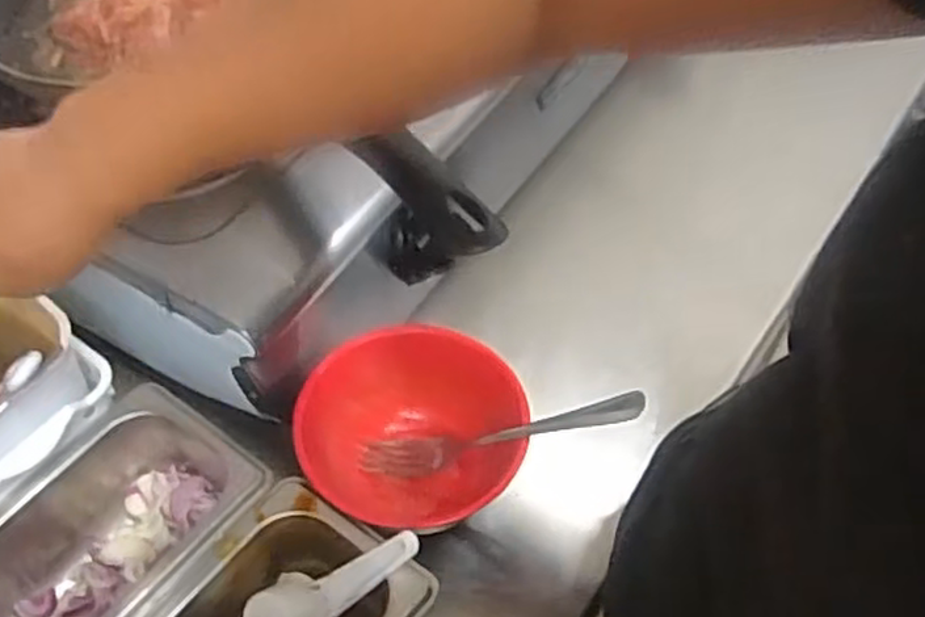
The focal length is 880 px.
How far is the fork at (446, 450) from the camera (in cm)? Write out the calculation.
Edges: (361, 465), (644, 411)
Physical size ≈ 16.0 cm
Size in the image = √((644 − 361)² + (465 − 411)²) = 288 px
Depth = focal length × physical size / size in the image = 880 × 16.0 / 288 = 48.9 cm
